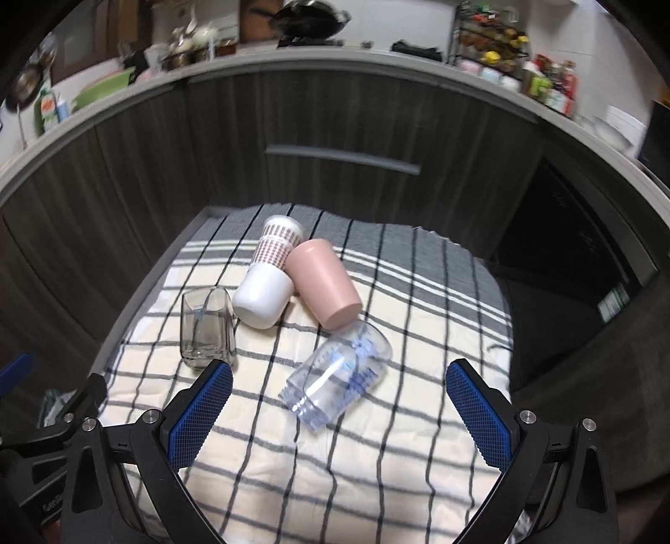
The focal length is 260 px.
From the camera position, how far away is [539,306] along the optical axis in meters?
0.58

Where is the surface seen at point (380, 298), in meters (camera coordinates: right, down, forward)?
(0.061, 0.016, 0.376)

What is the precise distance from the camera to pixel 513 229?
78.8cm

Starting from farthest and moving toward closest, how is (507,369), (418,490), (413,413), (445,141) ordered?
(445,141), (507,369), (413,413), (418,490)

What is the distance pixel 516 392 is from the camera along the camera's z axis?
1.904ft

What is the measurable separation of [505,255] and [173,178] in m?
1.38

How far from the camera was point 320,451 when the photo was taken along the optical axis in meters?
0.24

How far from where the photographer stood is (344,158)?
2.770 feet

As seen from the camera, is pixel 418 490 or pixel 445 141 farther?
pixel 445 141

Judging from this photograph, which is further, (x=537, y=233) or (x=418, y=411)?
(x=537, y=233)

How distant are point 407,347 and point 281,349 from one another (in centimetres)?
16.4

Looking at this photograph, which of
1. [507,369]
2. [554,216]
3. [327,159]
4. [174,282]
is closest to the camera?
[507,369]

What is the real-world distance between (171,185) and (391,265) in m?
0.99

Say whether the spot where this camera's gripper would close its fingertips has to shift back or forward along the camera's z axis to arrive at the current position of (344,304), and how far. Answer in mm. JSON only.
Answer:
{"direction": "forward", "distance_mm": 172}

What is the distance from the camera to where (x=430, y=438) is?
25.1cm

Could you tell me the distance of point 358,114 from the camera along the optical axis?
2.313ft

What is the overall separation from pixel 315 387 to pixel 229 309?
158 millimetres

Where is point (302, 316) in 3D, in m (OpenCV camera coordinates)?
(-0.049, 0.039, 0.349)

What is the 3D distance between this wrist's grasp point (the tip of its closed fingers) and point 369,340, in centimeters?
13.3

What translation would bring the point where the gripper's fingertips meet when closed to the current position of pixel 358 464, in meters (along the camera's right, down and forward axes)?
(0.020, 0.154, 0.102)

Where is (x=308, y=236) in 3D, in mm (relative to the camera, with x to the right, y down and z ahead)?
(-55, -93, 454)

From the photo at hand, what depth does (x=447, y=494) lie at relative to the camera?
7.97 inches

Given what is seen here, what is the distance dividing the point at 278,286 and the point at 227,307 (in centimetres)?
7.2

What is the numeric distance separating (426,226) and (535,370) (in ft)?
2.24

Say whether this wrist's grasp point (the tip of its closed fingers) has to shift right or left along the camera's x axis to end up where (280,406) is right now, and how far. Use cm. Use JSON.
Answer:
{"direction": "left", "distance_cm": 6.9}

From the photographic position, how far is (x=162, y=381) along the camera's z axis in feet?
0.87

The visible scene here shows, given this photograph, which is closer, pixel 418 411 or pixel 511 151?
pixel 418 411
